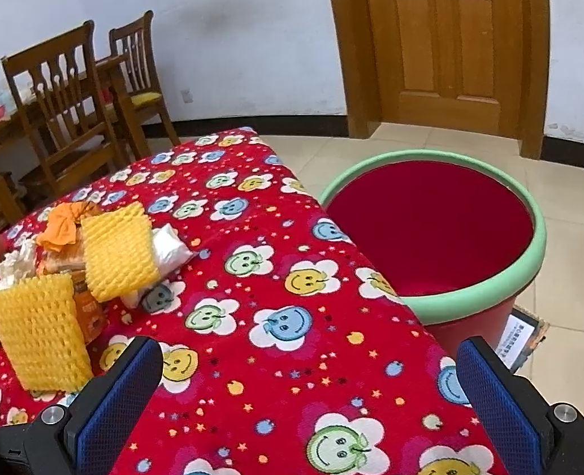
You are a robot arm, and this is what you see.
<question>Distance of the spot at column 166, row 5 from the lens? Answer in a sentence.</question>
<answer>Measured from the camera, the spot at column 166, row 5 is 1721 millimetres away.</answer>
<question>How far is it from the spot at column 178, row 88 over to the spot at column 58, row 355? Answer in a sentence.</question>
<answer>As the crow flies, the spot at column 178, row 88 to the spot at column 58, row 355 is 2309 millimetres.</answer>
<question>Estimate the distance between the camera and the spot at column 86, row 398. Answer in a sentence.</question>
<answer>The depth at the spot at column 86, row 398 is 71 millimetres.</answer>
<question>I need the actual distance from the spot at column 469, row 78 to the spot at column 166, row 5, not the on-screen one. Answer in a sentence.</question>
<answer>The distance separating the spot at column 469, row 78 and the spot at column 166, row 5 is roughly 1811 millimetres.</answer>
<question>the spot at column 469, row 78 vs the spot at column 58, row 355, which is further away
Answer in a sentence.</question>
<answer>Depth comparison of the spot at column 469, row 78 and the spot at column 58, row 355: the farther is the spot at column 469, row 78.</answer>
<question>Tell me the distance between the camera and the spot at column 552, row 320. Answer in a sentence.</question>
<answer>By my estimate, the spot at column 552, row 320 is 711 millimetres from the camera.</answer>
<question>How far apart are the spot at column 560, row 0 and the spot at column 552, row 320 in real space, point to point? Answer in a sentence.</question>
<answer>The 3D distance between the spot at column 560, row 0 and the spot at column 552, row 320 comes to 1233 millimetres.</answer>
